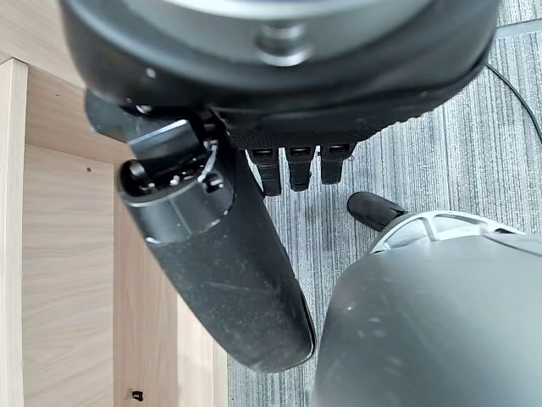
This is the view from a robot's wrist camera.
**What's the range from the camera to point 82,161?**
576mm

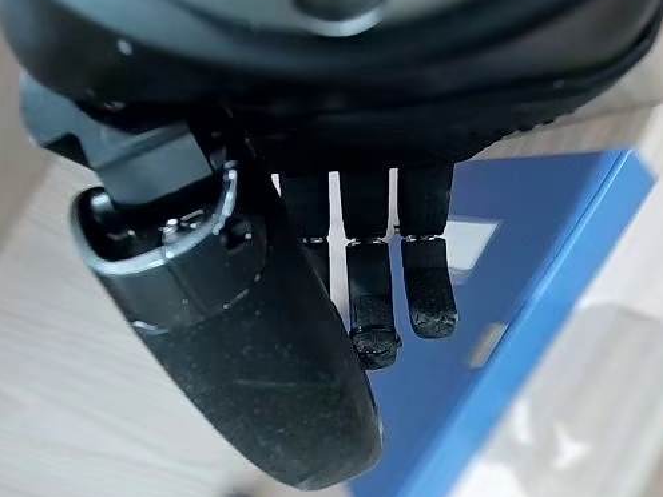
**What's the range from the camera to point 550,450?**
214mm

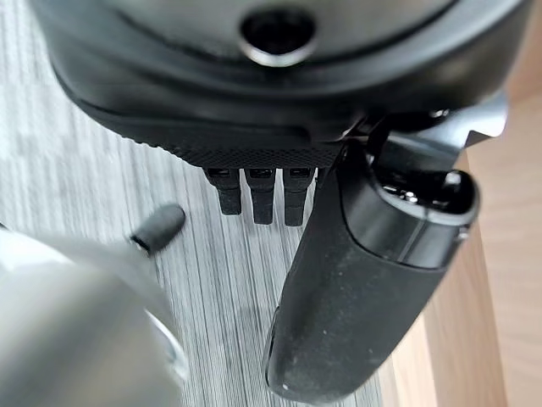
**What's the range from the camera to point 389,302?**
63mm

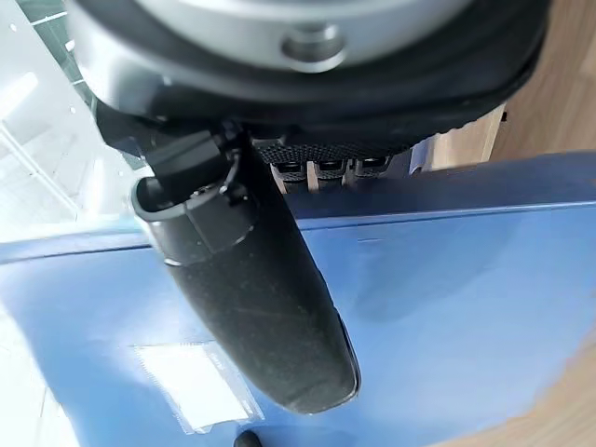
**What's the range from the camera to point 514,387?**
189mm

